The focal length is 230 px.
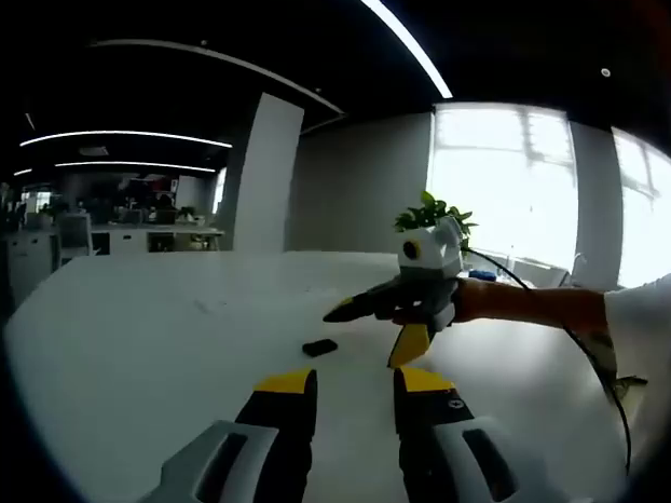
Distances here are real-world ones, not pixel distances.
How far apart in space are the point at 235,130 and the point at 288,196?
5.577ft

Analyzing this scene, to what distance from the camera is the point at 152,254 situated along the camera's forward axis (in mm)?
634

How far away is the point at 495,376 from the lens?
20.7 centimetres

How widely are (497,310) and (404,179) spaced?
2781 millimetres

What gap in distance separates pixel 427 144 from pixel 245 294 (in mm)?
2841

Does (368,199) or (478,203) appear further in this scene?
(368,199)

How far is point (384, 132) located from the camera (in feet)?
9.68

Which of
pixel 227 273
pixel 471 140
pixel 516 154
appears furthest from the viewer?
pixel 471 140

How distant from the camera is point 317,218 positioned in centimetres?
389.7

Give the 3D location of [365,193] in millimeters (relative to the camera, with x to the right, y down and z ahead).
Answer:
(418, -831, 3198)

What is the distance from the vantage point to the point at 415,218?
99.8cm

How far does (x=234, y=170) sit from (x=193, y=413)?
389.6 cm

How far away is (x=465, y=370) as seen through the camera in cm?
22.6

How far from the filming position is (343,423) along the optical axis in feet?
0.48

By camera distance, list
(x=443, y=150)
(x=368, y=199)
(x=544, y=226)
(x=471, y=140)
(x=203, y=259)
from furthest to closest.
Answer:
(x=368, y=199) > (x=443, y=150) > (x=471, y=140) > (x=544, y=226) > (x=203, y=259)

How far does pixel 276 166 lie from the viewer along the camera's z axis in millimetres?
3581

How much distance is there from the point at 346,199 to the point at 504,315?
10.866ft

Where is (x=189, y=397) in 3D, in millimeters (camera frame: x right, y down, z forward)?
(-128, 121, 135)

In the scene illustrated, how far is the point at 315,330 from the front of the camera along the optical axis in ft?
1.04

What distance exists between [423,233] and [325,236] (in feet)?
11.57

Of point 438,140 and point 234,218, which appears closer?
point 438,140

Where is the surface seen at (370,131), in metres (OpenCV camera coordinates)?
(0.508, -1.849, 3.134)

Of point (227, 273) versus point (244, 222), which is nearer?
point (227, 273)
